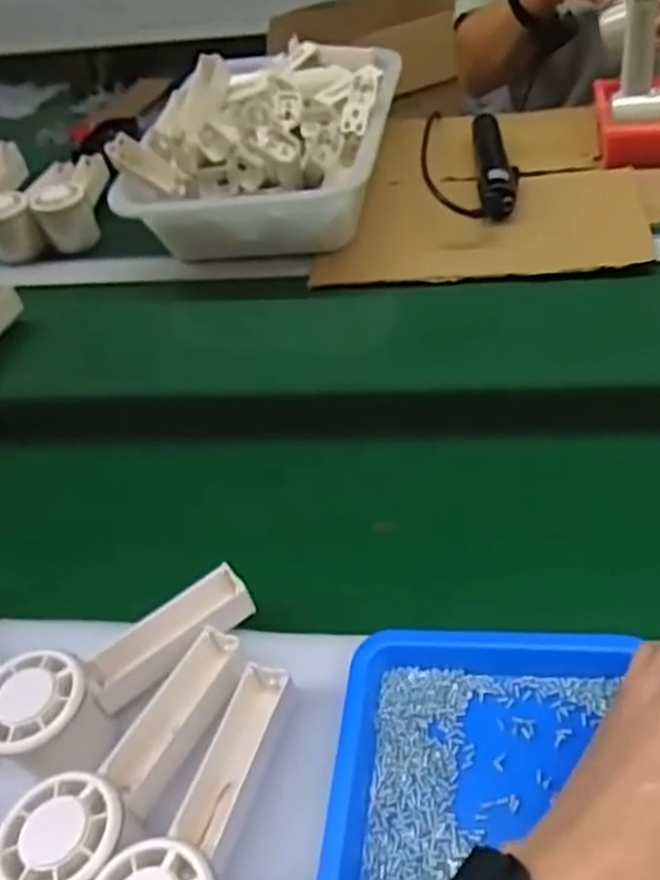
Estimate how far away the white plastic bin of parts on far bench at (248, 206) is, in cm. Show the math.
Edge pixels: (105, 149), (378, 149)
Actual size parallel to the image plane ~ 30.3 cm
Apparent size = 378 - 105 = 273 px
Focal length ~ 760 px
Distance from the camera = focal length * actual size / apparent size = 760 * 30.3 / 273 = 84.4 cm
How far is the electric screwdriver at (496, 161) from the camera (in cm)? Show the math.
Edge pixels: (489, 113), (501, 221)
Actual size parallel to the image plane ~ 12.1 cm
Apparent size = sqrt((501 - 489)**2 + (221 - 113)**2) = 109 px
Distance from the camera = focal length * actual size / apparent size = 760 * 12.1 / 109 = 84.4 cm
